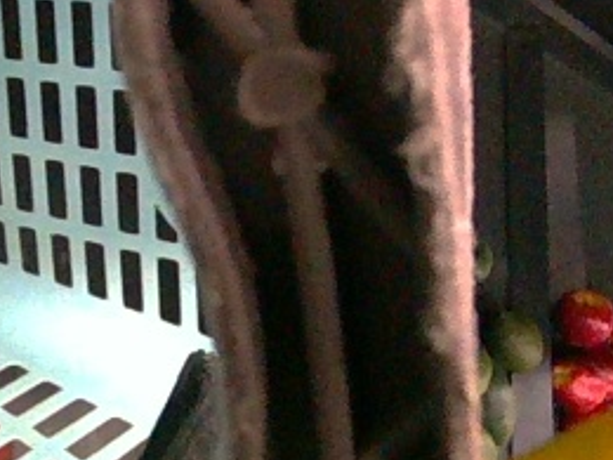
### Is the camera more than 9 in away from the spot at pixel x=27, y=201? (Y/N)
Y

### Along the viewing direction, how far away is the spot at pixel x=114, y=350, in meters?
About 0.303 m

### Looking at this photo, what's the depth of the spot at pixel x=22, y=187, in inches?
About 12.0 in

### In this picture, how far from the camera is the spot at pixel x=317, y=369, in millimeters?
About 56 mm

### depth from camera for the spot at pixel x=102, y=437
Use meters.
About 0.279 m

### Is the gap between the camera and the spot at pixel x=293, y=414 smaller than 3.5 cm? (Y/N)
N

